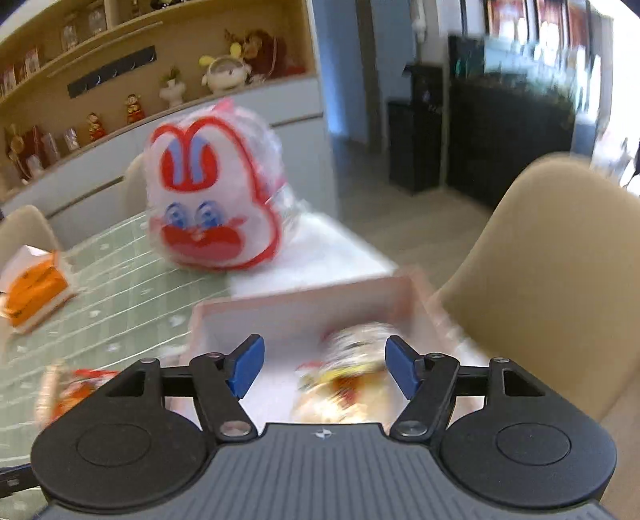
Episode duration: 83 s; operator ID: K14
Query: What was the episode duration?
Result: The episode duration was 83 s.
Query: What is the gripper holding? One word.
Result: Nothing
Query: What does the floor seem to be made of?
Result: The floor seems to be made of wood or wood-look planks.
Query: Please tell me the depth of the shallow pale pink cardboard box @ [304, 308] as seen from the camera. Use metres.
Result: 0.265 m
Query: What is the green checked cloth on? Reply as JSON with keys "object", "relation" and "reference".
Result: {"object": "green checked cloth", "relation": "on", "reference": "table"}
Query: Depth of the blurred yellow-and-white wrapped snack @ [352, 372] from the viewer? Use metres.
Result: 0.226 m
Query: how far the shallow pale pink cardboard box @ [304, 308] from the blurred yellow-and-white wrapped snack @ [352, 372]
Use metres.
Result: 0.072 m
